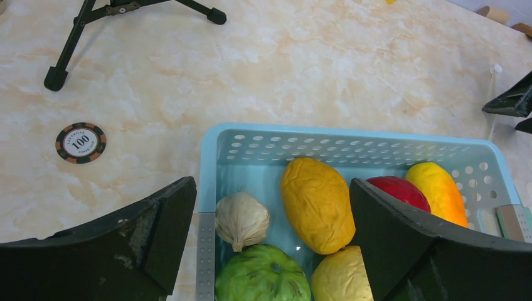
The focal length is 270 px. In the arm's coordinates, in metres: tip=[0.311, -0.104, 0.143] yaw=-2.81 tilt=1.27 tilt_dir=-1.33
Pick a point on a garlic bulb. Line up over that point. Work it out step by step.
Garlic bulb: pixel (243, 216)
Spot straight below the gripper: (241, 210)
Offset right in the image ≈ 0.001 m
Offset up in the image ≈ -0.004 m
Image right, in the arm's axes = (cos(yaw), sin(yaw)) = (cos(-2.81), sin(-2.81)) = (-0.946, -0.326)
Image up, in the arm's axes = (-sin(yaw), cos(yaw)) = (0.326, -0.946)
Move = offset right × image right + offset up × image up = 0.001 × (-0.946, -0.326) + (-0.004) × (0.326, -0.946) = (-0.002, 0.003) m
New position = tip + move = (0.311, -0.104) + (-0.002, 0.003) = (0.309, -0.101) m
Length of the move = √((-0.002)² + 0.003²) = 0.004 m
Lined up before the move (within 0.02 m)? 0.004 < 0.02, so yes
